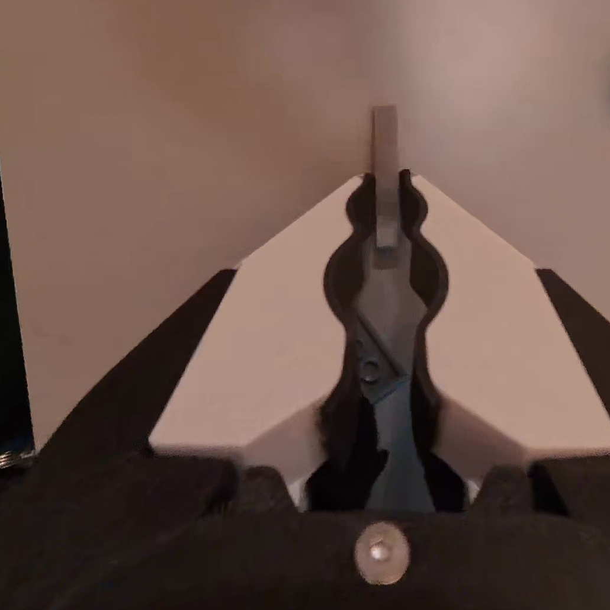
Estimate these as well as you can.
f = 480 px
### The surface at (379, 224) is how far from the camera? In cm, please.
14.7 cm, roughly.

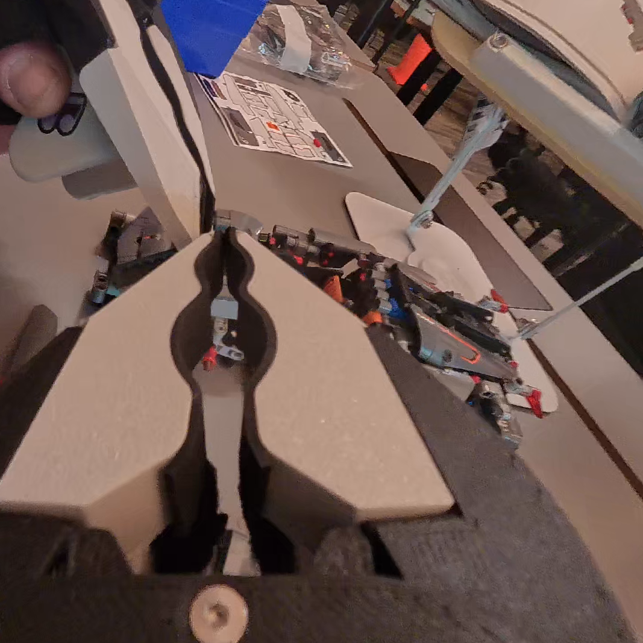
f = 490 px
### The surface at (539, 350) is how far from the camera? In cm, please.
51.7 cm, roughly.

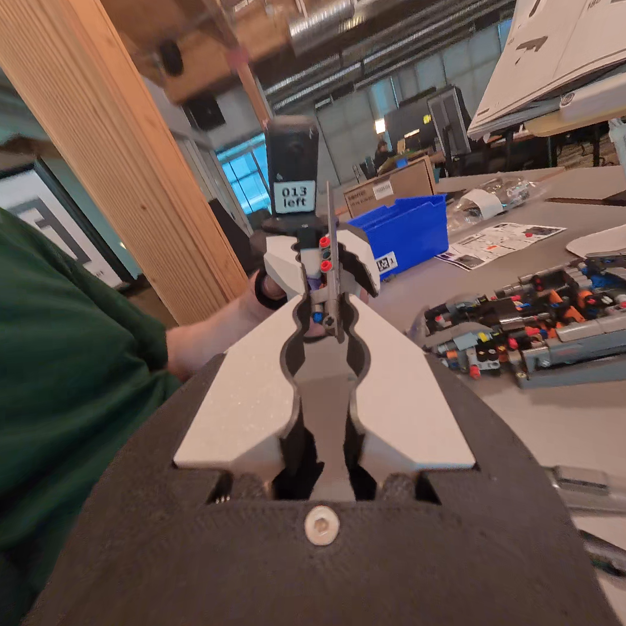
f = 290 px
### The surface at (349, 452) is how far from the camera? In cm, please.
23.9 cm, roughly.

